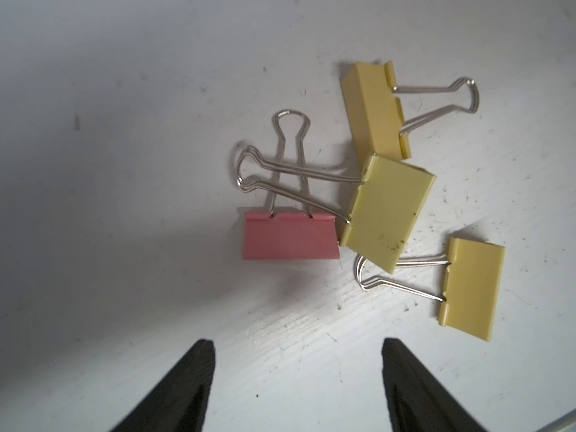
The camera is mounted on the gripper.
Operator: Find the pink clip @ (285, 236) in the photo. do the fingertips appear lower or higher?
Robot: lower
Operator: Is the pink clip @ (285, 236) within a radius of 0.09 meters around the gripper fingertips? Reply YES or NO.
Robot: YES
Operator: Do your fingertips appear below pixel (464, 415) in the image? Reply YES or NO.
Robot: NO
